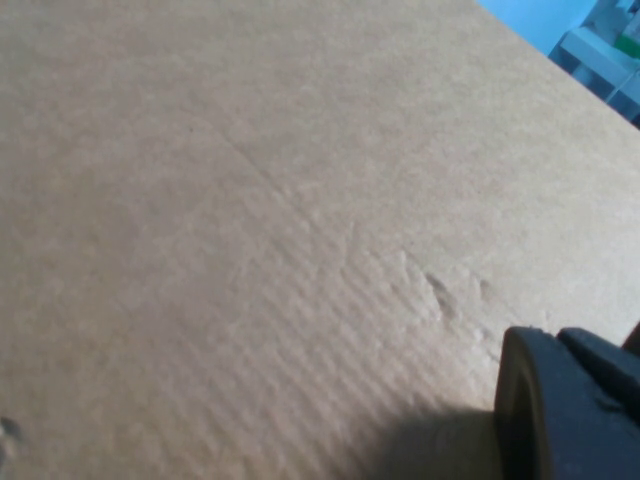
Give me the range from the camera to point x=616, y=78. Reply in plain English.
Approximately 1005 millimetres.
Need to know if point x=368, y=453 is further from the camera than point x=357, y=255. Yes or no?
No
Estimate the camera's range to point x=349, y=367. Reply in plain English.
The depth is 117 millimetres.
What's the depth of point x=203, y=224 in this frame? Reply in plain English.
The camera is 128 millimetres from point x=203, y=224.
